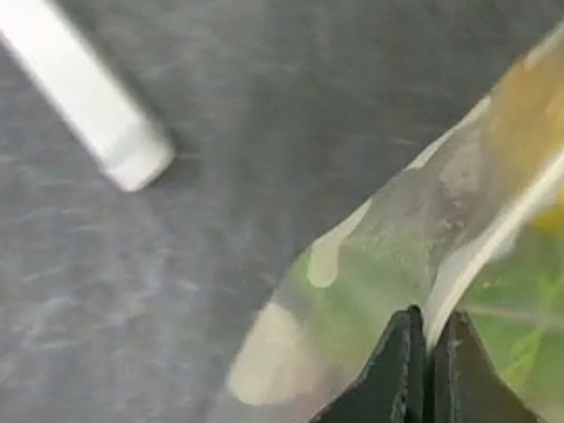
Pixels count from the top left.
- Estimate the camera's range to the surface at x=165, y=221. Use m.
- 0.416 m
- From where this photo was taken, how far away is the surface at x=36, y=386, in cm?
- 43.5 cm
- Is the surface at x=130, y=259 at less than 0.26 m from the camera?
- no
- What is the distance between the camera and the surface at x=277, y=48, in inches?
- 15.8 in
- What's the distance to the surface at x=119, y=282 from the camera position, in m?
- 0.423 m
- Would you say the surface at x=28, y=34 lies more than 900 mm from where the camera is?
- no
